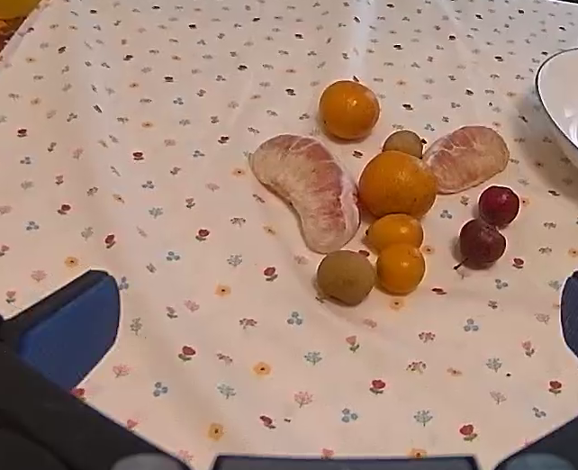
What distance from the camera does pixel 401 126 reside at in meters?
0.446

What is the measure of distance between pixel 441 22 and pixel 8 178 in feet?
1.295

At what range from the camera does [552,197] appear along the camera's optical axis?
1.319 feet

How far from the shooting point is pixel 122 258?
327 millimetres

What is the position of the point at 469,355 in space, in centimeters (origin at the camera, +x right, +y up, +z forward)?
(8.6, -6.0, 31.4)

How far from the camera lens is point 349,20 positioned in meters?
0.538

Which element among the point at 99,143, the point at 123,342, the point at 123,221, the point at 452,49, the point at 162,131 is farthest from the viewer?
the point at 452,49

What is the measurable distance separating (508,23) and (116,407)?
19.56 inches

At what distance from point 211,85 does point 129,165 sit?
103mm

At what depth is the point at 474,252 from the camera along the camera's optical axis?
350 millimetres

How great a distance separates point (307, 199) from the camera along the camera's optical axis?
37.1 cm

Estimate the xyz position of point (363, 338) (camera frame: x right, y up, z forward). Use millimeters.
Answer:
(35, -50, 317)

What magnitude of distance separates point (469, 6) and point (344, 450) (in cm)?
47.8

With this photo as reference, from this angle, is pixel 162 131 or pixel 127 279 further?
pixel 162 131

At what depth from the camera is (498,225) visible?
14.85 inches

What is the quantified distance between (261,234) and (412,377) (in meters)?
0.113

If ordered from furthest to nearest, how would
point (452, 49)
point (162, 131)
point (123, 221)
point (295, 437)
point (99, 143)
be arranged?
point (452, 49)
point (162, 131)
point (99, 143)
point (123, 221)
point (295, 437)

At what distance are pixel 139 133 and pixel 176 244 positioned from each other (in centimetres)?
10.1

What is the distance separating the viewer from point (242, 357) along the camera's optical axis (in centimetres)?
30.7

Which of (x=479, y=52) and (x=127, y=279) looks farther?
(x=479, y=52)

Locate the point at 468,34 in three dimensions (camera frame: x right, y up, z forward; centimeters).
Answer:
(15.8, 17.4, 55.6)

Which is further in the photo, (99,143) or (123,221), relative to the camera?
(99,143)

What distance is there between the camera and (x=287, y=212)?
1.239 ft
